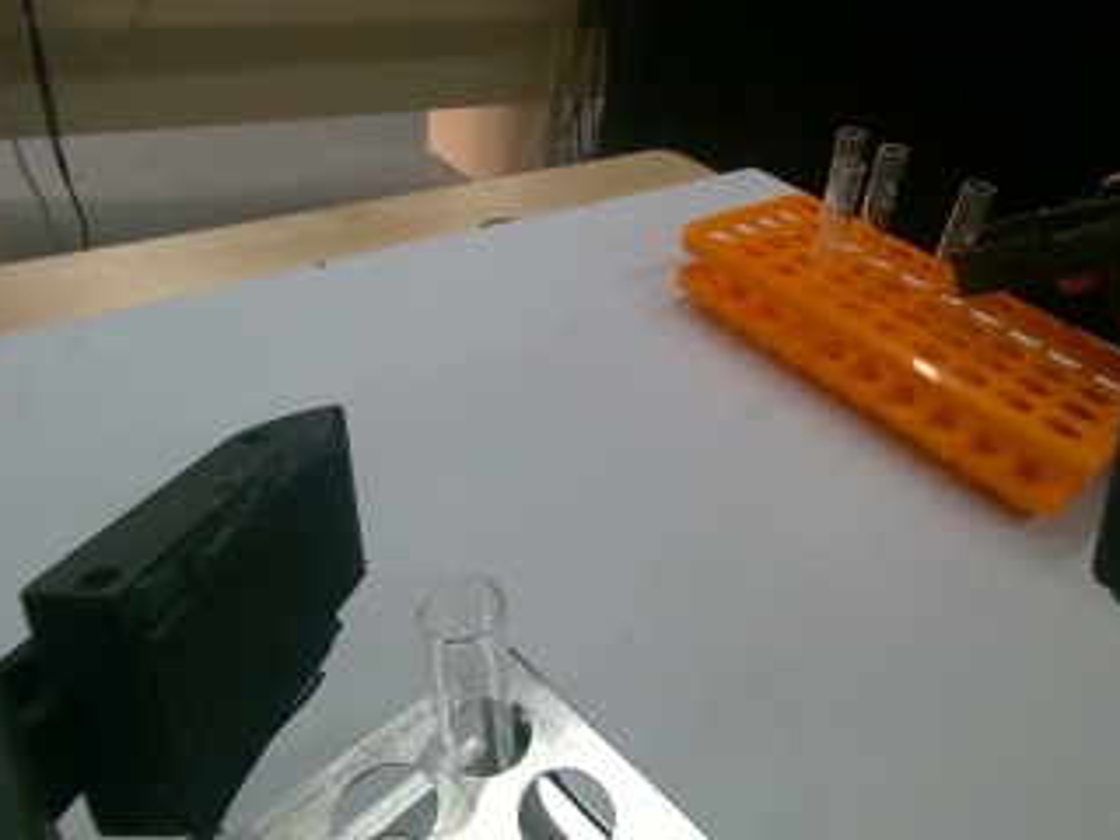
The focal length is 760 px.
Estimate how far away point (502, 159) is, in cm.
203.4
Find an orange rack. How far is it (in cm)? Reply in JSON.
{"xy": [974, 376], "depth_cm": 36.1}
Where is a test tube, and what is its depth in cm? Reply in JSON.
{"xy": [460, 614], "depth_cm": 13.3}
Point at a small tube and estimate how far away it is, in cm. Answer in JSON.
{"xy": [887, 173], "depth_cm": 38.8}
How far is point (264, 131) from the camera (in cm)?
222.2
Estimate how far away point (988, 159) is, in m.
1.088
